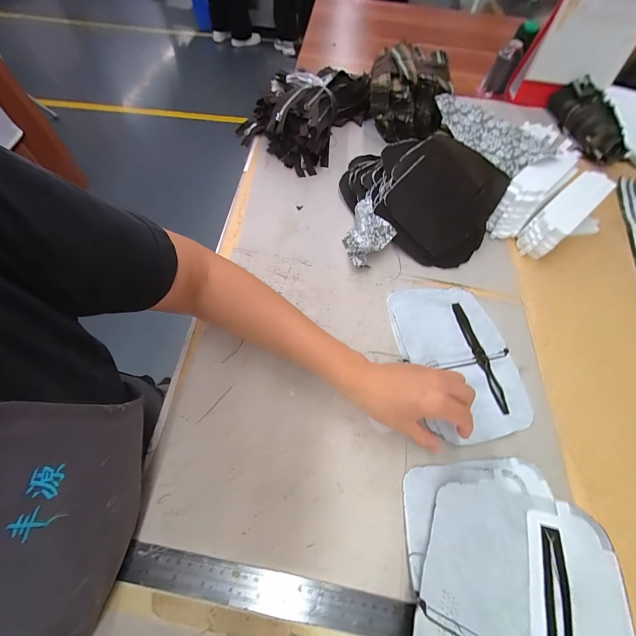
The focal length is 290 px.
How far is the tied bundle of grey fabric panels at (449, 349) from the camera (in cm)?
37.9
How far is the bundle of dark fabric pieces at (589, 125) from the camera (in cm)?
59.2
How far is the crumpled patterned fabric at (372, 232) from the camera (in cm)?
44.2
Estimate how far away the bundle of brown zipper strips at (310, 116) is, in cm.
57.0
